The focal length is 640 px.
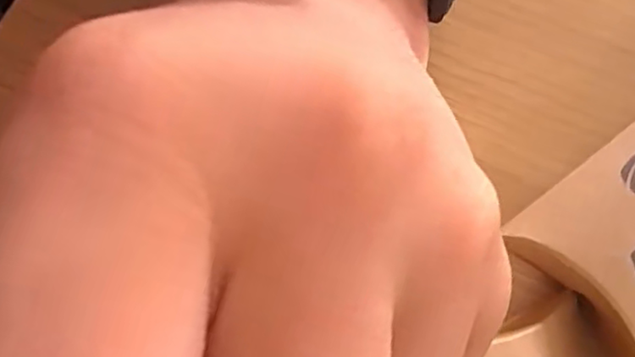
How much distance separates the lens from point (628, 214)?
14.4 cm

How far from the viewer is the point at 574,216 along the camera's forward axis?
148 mm

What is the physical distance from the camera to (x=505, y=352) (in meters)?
0.137

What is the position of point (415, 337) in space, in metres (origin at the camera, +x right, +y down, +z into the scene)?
(0.013, 0.020, 0.079)

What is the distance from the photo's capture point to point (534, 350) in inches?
5.42

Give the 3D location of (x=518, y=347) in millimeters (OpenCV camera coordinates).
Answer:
(45, 38, 137)

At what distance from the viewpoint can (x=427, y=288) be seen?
0.250 ft

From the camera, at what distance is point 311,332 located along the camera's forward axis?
0.067 metres

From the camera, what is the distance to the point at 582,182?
0.502ft

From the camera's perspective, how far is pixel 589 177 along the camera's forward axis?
153 millimetres

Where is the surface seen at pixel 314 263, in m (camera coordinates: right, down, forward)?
(0.000, 0.009, 0.066)

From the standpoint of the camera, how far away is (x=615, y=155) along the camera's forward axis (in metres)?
0.155
